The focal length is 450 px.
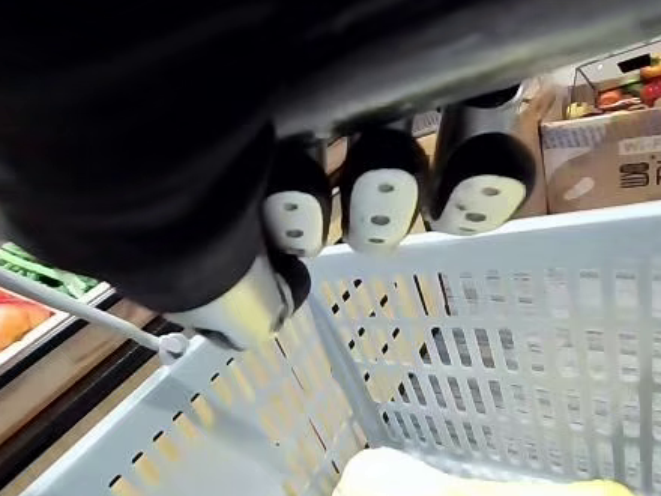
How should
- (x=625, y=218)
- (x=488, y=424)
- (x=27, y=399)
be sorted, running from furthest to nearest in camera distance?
(x=27, y=399)
(x=488, y=424)
(x=625, y=218)

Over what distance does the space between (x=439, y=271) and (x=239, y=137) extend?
0.221 meters

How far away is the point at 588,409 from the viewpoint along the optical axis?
27.8 centimetres

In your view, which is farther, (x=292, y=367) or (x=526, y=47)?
(x=292, y=367)

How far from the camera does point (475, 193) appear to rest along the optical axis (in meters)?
0.096

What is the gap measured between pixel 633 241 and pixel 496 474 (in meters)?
0.192

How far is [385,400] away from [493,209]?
11.06 inches

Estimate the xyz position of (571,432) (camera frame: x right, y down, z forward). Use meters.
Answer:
(0.149, 0.115, 0.291)

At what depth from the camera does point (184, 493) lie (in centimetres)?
24.4

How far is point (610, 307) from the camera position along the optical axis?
9.48 inches

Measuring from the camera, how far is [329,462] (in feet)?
1.126

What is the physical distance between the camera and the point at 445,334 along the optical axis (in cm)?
29.6

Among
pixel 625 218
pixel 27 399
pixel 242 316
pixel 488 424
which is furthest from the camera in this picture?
pixel 27 399

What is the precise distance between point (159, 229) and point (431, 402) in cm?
30.6

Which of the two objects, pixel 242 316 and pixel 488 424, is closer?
pixel 242 316

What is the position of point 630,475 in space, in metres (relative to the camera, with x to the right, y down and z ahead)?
(0.181, 0.138, 0.285)

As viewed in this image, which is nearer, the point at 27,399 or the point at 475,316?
the point at 475,316

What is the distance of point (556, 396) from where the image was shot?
284mm

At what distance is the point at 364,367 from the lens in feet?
1.134

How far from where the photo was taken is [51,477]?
0.204 m

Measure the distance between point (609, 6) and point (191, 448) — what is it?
27.0 centimetres

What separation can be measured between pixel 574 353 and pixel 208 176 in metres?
0.265

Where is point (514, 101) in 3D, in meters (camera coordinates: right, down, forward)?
(0.034, -0.027, 0.089)
